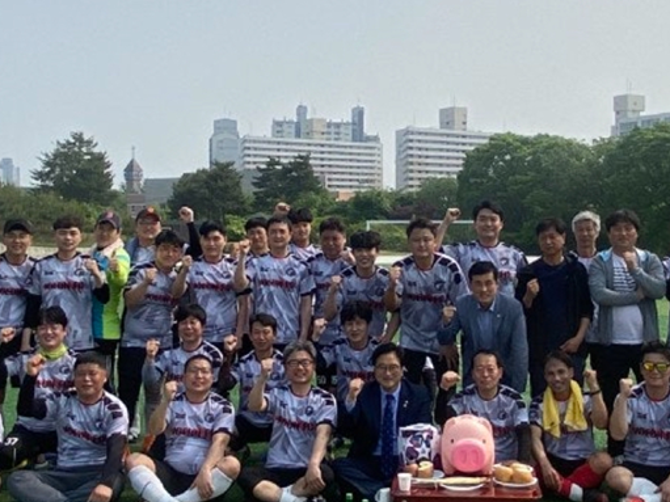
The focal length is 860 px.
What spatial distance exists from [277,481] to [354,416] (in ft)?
2.20

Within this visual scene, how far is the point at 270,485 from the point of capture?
5.65 metres

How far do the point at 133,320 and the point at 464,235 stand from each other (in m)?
45.5

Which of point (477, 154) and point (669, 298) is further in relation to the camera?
point (477, 154)

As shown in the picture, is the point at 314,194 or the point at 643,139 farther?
the point at 314,194

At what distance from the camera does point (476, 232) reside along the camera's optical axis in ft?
23.2

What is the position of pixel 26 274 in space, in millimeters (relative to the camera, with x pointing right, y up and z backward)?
(-2505, -191, -7184)

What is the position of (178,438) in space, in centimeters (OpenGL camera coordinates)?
(-107, -129, -603)

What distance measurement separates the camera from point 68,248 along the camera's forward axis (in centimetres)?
712

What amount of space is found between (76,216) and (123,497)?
109 inches

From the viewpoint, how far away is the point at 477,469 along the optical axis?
511cm

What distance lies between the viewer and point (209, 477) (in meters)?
5.64

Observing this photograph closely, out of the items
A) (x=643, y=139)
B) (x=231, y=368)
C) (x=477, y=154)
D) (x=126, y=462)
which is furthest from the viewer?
(x=477, y=154)

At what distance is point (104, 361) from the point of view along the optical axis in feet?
21.1

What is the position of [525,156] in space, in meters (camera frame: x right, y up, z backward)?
(13.47, 6.69, -60.17)

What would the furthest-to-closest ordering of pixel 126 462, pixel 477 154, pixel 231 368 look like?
pixel 477 154 → pixel 231 368 → pixel 126 462

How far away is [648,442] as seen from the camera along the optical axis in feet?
18.6

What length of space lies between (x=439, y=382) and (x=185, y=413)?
1942 millimetres

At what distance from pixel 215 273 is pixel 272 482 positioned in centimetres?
205

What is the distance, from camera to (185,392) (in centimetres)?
611

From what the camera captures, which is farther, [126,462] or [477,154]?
[477,154]

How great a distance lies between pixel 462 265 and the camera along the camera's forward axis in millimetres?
7064

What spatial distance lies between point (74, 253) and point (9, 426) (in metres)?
2.16
